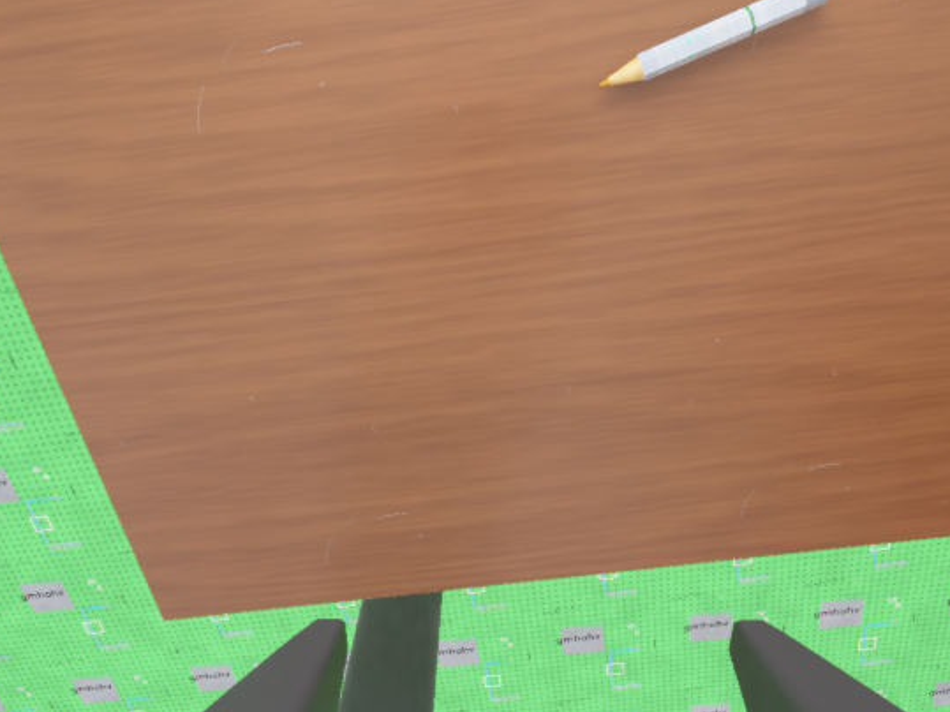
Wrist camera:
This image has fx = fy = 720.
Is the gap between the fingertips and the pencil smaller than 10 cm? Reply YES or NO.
NO.
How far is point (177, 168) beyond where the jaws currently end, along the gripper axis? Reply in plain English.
In the gripper's forward direction, the gap from the tips to point (177, 168) measures 22.4 cm.
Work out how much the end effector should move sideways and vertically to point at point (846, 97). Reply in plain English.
For the TCP to aim directly at point (846, 97), the required in-plane correction is 14.1 cm right and 8.2 cm up.
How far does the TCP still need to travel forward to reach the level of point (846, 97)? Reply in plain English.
The fingertips would come level with point (846, 97) after a forward move of 22.4 cm.
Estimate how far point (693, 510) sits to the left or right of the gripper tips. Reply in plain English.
For the fingers to line up with point (693, 510), the hand should shift 10.3 cm right.
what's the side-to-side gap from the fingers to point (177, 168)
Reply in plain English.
The off-center distance of point (177, 168) from the gripper centerline is 14.4 cm left.
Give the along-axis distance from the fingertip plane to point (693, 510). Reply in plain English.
Looking down the gripper's axis, the fingertips are behind point (693, 510) by 22.8 cm.
